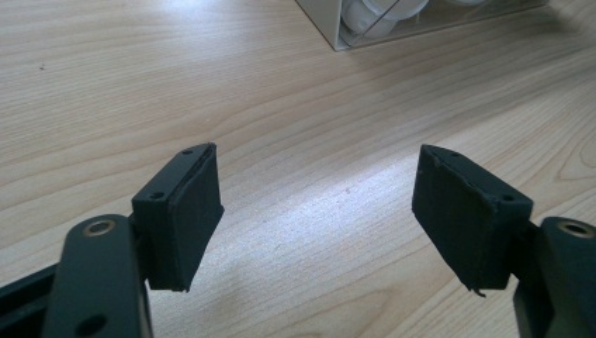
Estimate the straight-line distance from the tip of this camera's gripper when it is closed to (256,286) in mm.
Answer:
70

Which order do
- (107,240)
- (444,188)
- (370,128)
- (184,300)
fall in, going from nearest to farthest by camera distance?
1. (107,240)
2. (444,188)
3. (184,300)
4. (370,128)

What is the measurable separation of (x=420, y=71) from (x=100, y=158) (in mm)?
222

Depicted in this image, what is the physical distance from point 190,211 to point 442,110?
19.1 cm

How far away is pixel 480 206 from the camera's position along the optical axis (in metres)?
0.074

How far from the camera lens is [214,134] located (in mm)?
179

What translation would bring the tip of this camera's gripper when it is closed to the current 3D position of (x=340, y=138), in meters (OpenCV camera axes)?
(0.022, -0.014, 0.081)

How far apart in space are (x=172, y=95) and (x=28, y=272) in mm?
115

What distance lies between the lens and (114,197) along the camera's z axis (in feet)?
0.501

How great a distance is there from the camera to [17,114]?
0.559 feet

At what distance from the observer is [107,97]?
0.603 feet

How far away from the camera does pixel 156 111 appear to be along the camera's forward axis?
7.19 inches

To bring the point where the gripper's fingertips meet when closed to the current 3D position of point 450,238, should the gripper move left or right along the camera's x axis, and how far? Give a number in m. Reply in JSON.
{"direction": "right", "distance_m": 0.039}

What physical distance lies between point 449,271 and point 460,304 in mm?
16

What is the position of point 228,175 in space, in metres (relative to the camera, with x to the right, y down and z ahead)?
(-0.038, 0.003, 0.166)

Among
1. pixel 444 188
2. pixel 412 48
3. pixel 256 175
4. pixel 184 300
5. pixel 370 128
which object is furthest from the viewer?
pixel 412 48

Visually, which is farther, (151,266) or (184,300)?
(184,300)

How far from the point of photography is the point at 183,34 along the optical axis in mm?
221

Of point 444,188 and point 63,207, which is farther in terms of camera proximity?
point 63,207

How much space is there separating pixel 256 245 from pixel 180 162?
7.2 centimetres

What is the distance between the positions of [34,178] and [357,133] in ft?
0.581

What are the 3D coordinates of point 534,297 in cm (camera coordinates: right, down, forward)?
(4.9, 2.7, 6.3)

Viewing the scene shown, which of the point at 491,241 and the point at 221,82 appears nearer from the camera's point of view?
the point at 491,241

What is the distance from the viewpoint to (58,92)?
18.2 cm

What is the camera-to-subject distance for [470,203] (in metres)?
0.078

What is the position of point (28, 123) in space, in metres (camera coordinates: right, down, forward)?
(-0.150, -0.026, 0.168)

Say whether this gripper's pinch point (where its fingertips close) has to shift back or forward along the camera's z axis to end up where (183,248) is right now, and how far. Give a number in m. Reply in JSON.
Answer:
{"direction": "back", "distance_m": 0.031}
